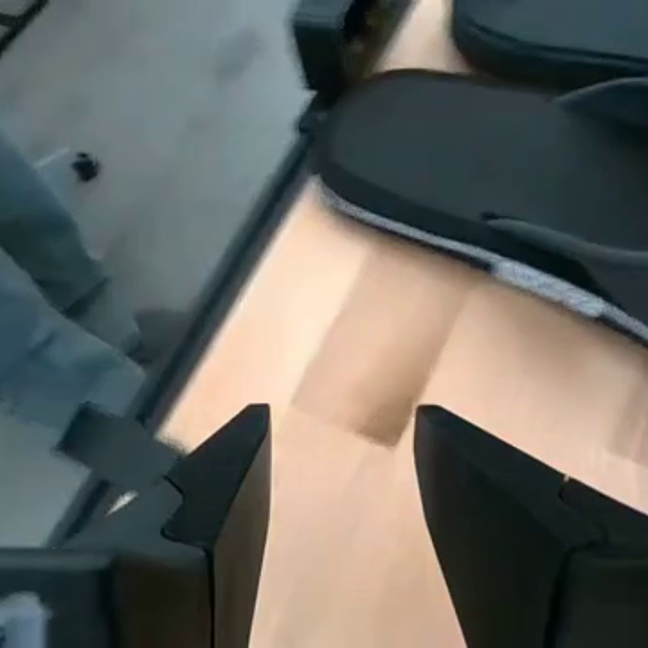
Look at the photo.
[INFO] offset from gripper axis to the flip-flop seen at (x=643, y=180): right 5.1 inches, then up 1.2 inches
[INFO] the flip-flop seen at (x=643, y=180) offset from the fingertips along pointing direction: 5.3 inches
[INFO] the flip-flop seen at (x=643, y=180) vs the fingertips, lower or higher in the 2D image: higher
